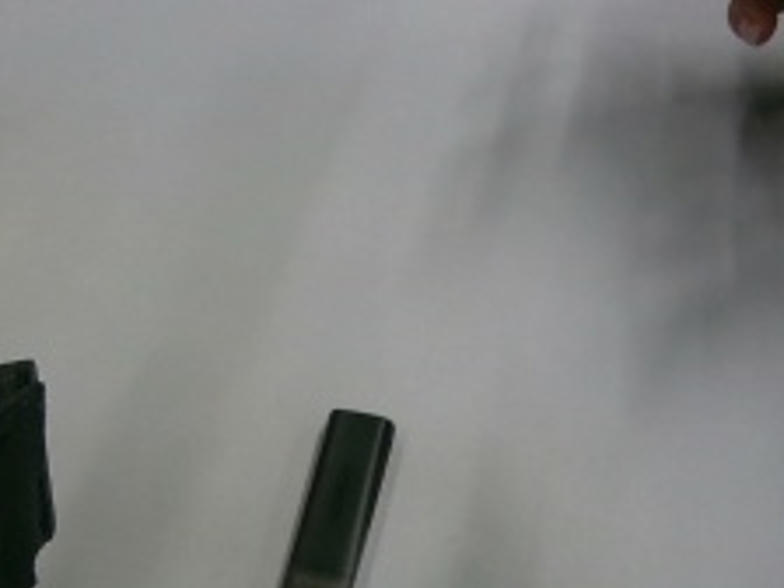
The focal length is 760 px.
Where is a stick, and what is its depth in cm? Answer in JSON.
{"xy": [337, 526], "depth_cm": 18.7}
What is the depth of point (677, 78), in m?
0.306
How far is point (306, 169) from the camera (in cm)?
27.9
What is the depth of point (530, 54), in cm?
31.9
